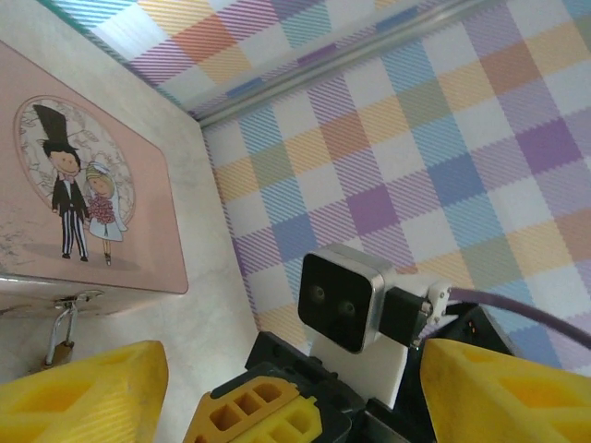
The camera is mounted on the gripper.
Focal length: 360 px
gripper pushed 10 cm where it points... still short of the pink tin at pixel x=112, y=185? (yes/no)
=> Yes.
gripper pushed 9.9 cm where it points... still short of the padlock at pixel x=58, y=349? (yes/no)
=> Yes.
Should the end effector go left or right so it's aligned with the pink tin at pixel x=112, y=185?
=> left
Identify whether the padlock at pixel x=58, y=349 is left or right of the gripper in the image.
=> left
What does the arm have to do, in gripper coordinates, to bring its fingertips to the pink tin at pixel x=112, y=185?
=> Left by 15.7 cm, down by 3.7 cm and forward by 23.3 cm.
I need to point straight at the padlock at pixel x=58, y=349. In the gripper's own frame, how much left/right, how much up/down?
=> Left by 18.4 cm and down by 14.3 cm.
